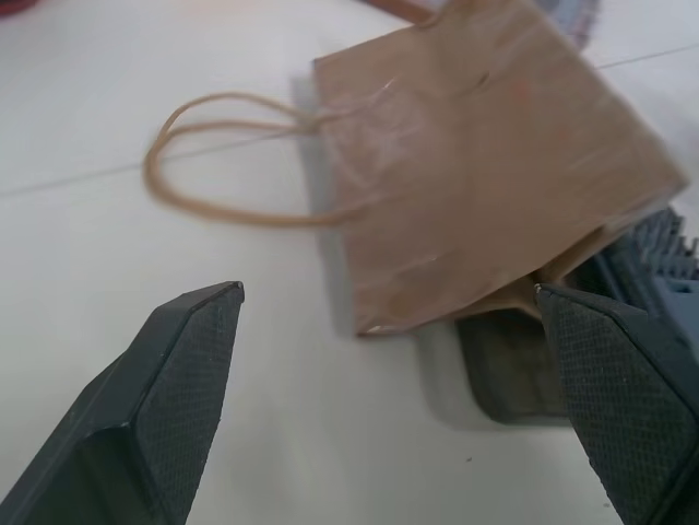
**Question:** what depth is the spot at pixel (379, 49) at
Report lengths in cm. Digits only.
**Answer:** 27.3

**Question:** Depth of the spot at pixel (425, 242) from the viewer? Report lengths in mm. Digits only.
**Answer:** 190

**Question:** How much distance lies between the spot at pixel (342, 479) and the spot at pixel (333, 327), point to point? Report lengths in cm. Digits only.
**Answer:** 6.4

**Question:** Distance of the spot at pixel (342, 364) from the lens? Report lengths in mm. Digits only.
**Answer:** 186

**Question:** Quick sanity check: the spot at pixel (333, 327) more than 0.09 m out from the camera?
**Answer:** yep

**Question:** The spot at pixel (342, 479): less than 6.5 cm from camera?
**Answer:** nope

